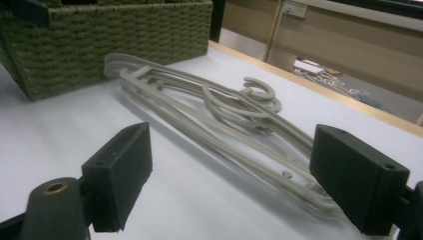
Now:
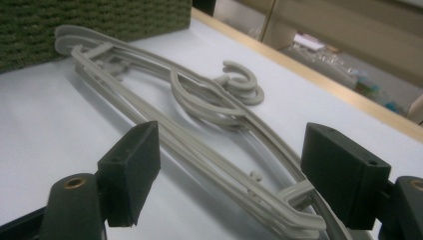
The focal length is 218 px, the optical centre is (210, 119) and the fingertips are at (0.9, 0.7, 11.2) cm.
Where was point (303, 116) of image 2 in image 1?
[319, 121]
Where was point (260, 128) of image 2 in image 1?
[286, 127]
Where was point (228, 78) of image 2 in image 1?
[251, 90]
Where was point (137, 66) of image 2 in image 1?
[169, 85]
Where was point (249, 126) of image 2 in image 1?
[274, 127]
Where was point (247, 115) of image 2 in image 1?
[273, 117]
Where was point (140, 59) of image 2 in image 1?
[174, 78]
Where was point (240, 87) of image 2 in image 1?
[262, 97]
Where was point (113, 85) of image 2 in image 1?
[157, 98]
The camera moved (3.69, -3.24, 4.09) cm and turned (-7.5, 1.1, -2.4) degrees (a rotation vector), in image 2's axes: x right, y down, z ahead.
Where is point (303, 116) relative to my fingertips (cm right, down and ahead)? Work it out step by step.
In image 1: (319, 121)
Lens distortion: small
Corrected for the turn = (319, 121) rotated by (7.5, -1.1, 2.4) degrees = (315, 97)
Shift in y = 97 - 116 = -19 px
Pixels from centre = 97 - 119 = -22 px
Depth = (focal length * move down - pixels from centre * move ahead) / shift = (218 * (-3.24) - (-22) * 4.09) / (-19) = (-706.32 - (-89.98)) / (-19) = -616.34 / (-19) = 32.4 cm
Right of the camera = (x - centre x) * depth / focal length = (303 - 210) * 32.4 / 218 = 13.8 cm
Down from the camera = (y - centre y) * depth / focal length = (116 - 119) * 32.4 / 218 = -0.4 cm
Offset = (right, down, depth) - fingertips = (13.8, -0.4, 32.4) - (0.9, 0.7, 11.2) = (12.9, -1.1, 21.2) cm
Between the fingers? no
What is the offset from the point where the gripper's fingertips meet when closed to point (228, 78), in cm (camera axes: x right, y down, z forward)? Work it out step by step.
In image 1: (251, 90)
Lens distortion: small
Corrected for the turn = (251, 90) rotated by (7.5, -1.1, 2.4) degrees = (249, 62)
Shift in x = 249 - 228 = 21 px
Pixels from centre = 249 - 210 = 39 px
Depth = (focal length * move right - pixels from centre * move ahead) / shift = (218 * 3.69 - 39 * 4.09) / 21 = (804.42 - 159.51) / 21 = 644.91 / 21 = 30.7 cm
Right of the camera = (x - centre x) * depth / focal length = (228 - 210) * 30.7 / 218 = 2.5 cm
Down from the camera = (y - centre y) * depth / focal length = (78 - 119) * 30.7 / 218 = -5.8 cm
Offset = (right, down, depth) - fingertips = (2.5, -5.8, 30.7) - (0.9, 0.7, 11.2) = (1.6, -6.5, 19.5) cm
Between the fingers? no
